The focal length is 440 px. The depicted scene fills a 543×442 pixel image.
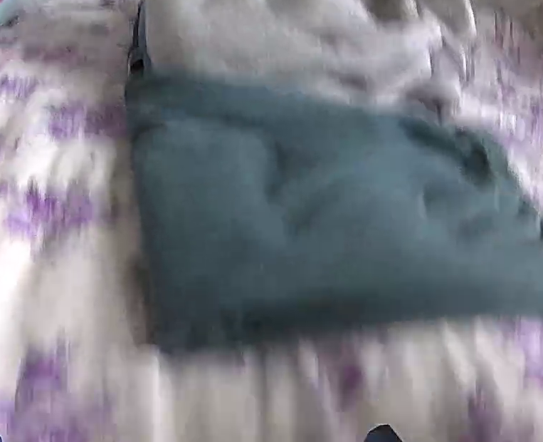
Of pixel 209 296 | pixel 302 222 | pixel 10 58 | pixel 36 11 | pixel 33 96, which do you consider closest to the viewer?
pixel 209 296

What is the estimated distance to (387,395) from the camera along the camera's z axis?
0.459ft

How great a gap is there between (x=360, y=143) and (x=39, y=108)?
204mm

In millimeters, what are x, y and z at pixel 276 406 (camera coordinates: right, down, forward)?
(3, 57, 129)

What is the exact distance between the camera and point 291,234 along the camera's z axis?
175 millimetres

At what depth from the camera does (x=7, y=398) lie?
0.108 meters

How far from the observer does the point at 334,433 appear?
125 millimetres

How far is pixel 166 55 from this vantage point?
0.860ft

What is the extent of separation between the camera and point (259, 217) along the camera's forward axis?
0.179 metres

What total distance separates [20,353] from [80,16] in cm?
47.1

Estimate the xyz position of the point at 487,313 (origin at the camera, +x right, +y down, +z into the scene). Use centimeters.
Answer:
(9.9, 3.6, 17.9)

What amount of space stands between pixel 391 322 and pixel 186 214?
89 millimetres

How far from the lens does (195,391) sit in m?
0.127

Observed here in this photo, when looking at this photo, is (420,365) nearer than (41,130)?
Yes

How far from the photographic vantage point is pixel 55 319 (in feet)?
0.446

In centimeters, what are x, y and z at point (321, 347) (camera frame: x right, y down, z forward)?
(1.8, 4.4, 15.1)

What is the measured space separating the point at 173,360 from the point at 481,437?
0.114m

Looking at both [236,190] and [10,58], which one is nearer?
[236,190]

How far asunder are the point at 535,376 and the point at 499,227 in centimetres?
8.6

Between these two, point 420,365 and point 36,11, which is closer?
point 420,365

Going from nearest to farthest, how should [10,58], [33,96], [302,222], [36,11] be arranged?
[302,222]
[33,96]
[10,58]
[36,11]

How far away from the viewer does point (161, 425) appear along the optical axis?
115 mm
